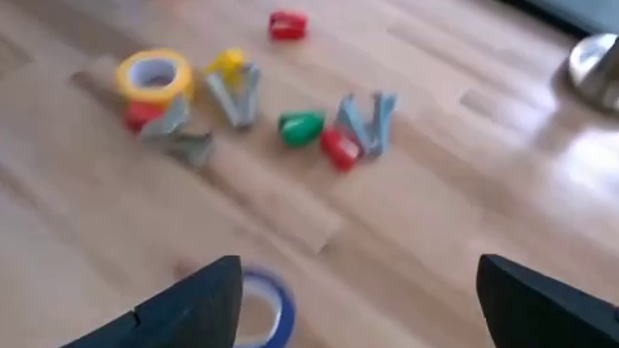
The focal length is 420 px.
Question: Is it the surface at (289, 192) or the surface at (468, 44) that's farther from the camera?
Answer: The surface at (468, 44).

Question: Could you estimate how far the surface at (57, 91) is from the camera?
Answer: 38.7 cm.

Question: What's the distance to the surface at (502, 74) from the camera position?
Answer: 44.9 cm.

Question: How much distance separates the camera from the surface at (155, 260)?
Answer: 30.9 cm.

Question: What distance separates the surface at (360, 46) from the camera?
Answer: 45.4 cm.

